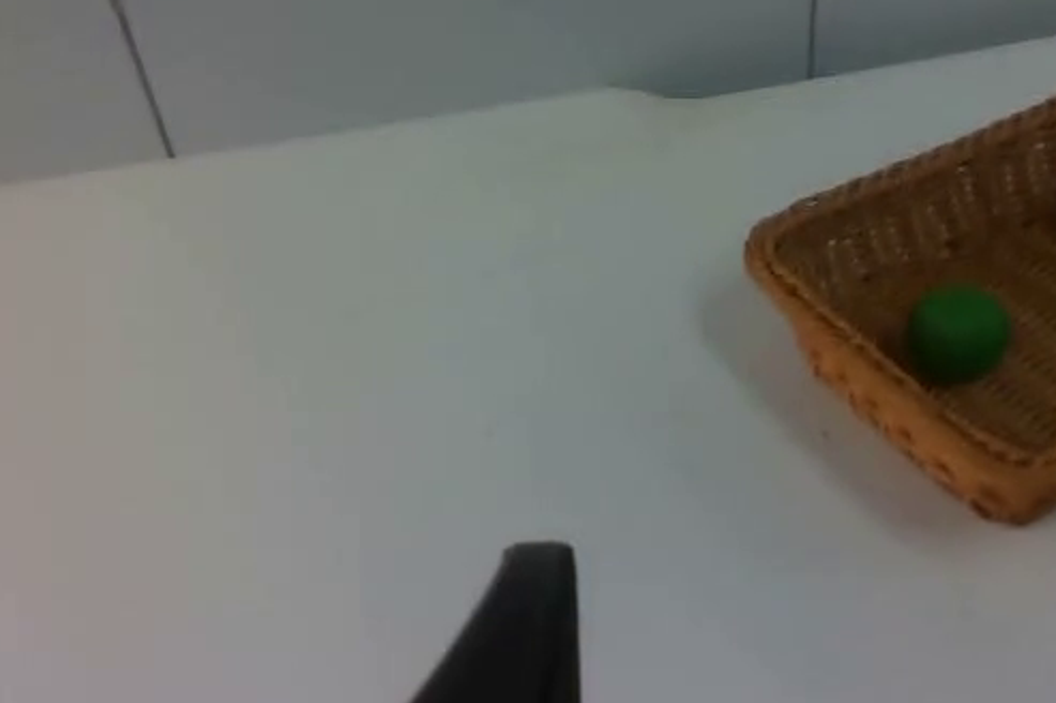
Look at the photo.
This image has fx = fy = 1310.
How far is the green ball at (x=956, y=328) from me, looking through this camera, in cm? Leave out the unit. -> 56.9
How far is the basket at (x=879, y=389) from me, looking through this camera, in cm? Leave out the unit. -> 53.2
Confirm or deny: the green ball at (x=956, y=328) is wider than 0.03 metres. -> Yes.
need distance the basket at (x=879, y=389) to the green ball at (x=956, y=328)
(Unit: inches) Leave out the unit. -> 2.3
